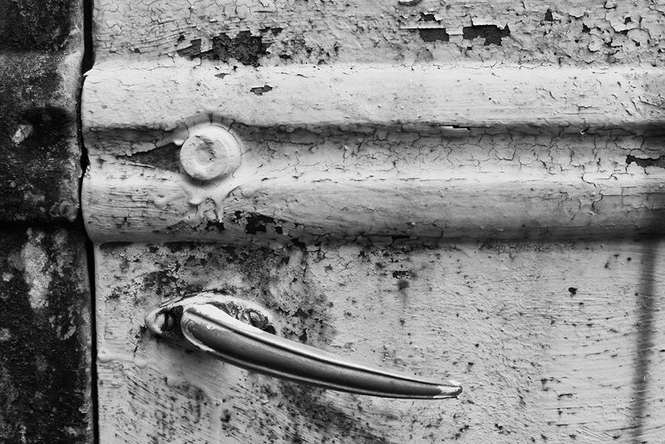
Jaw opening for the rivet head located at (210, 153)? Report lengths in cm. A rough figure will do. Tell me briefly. Width-wise, the rivet head located at (210, 153) comes in at 3cm.
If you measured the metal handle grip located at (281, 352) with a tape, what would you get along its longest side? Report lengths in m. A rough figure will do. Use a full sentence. The physical length of the metal handle grip located at (281, 352) comes to roughly 0.13m.
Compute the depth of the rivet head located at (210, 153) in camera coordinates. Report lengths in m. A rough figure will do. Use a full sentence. The camera sees the rivet head located at (210, 153) at a depth of 0.41m.
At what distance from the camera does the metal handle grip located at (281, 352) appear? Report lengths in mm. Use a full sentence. From the viewpoint of this photo, the metal handle grip located at (281, 352) is 385mm away.
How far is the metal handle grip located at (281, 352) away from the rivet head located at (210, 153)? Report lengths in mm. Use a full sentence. In the real scene, the metal handle grip located at (281, 352) and the rivet head located at (210, 153) are separated by 92mm, point to point.
